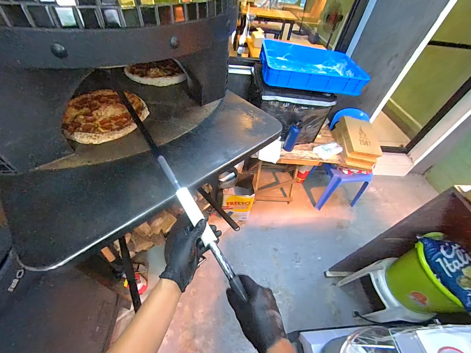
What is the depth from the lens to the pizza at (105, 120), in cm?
71.2
